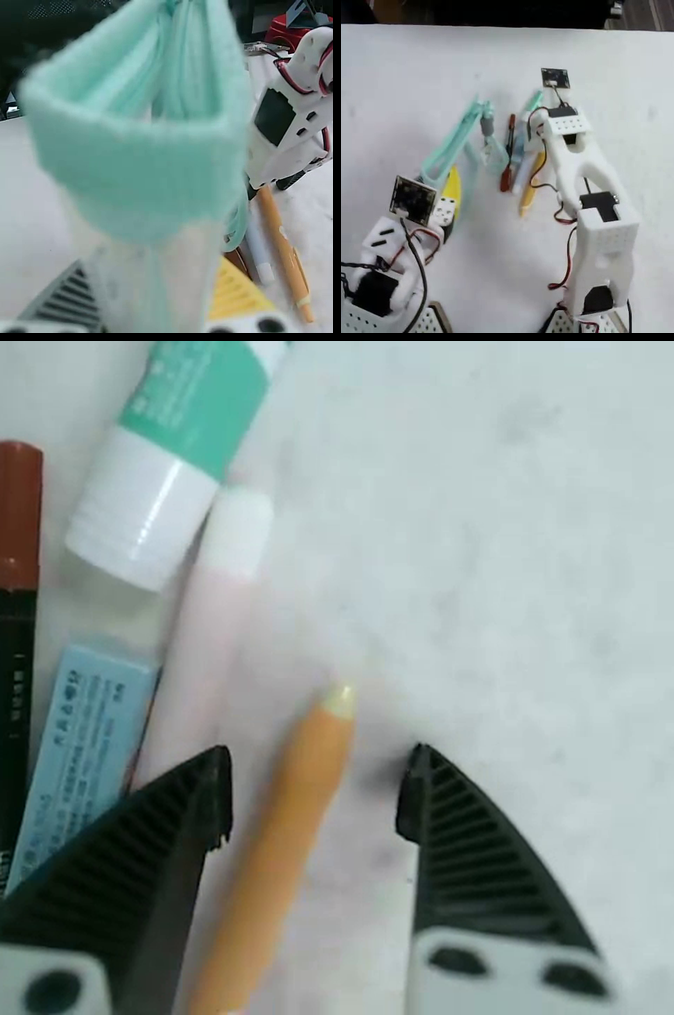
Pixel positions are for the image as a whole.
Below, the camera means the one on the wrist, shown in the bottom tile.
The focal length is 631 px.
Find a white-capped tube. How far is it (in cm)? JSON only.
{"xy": [173, 440], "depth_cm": 11.7}
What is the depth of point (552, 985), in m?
0.08
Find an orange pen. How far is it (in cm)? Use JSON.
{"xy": [285, 862], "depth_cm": 13.9}
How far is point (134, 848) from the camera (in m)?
0.10
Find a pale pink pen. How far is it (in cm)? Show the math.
Pixel: (201, 652)
Edges: (173, 633), (238, 651)
Size in pixels = √((238 − 173)² + (651 − 633)²) = 67 px
Physical size ≈ 1.4 cm
Distance = focal length × physical size / size in pixels = 631 × 1.4 / 67 = 13.2 cm
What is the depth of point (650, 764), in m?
0.13
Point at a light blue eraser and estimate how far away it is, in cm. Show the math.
Pixel: (75, 741)
Edges: (36, 766), (123, 787)
Size in pixels = √((123 − 36)² + (787 − 766)²) = 89 px
Physical size ≈ 1.9 cm
Distance = focal length × physical size / size in pixels = 631 × 1.9 / 89 = 13.5 cm
